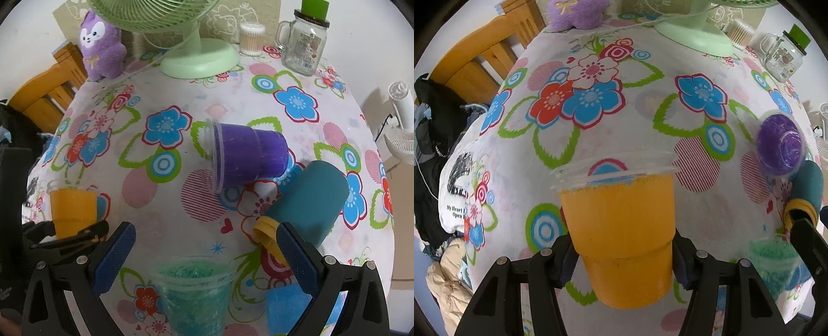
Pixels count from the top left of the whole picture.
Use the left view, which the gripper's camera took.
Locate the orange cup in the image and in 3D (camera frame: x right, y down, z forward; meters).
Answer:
(73, 207), at (-0.148, 0.042, 0.140)

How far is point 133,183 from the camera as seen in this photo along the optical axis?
21.2cm

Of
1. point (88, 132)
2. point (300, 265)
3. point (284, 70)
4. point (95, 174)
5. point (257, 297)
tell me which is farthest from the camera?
point (284, 70)

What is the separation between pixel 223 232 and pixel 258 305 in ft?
0.328

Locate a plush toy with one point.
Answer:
(101, 45)

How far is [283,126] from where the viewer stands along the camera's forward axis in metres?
0.228

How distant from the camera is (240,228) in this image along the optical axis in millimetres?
177

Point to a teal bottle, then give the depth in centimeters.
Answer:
[308, 201], 13.1 centimeters

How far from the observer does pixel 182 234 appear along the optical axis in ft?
0.590

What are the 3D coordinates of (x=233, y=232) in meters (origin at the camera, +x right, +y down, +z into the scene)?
(0.030, 0.070, 0.176)

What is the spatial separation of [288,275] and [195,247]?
11.3cm

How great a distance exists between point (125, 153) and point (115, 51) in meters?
0.281

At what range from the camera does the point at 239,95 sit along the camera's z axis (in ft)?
0.856

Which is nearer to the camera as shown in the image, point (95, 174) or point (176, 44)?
point (95, 174)

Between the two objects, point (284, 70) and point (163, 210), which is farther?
point (284, 70)

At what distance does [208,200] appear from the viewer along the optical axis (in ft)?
0.635

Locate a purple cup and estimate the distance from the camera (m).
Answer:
[245, 160], 0.146 m

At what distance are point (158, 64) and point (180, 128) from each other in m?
0.225

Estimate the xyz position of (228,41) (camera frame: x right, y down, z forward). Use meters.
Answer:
(0.057, -0.335, 0.355)

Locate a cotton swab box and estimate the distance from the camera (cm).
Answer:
(251, 38), 28.1 cm

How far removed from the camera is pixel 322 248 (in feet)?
0.503

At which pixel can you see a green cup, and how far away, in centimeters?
(195, 294), 9.6 centimeters

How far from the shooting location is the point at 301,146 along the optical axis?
0.696 feet
